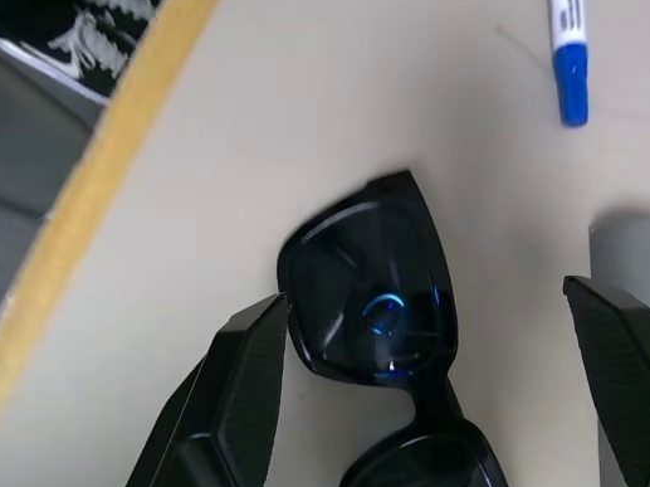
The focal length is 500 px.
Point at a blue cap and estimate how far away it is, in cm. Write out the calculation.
Pixel: (571, 55)
Edges: (570, 44), (570, 126)
Size in the image = 126 - 44 = 82 px
Actual size ≈ 3.5 cm
Depth = focal length × actual size / size in the image = 500 × 3.5 / 82 = 21.3 cm
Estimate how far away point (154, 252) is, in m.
0.16
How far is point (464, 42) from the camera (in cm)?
20.6
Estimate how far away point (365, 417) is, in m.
0.17
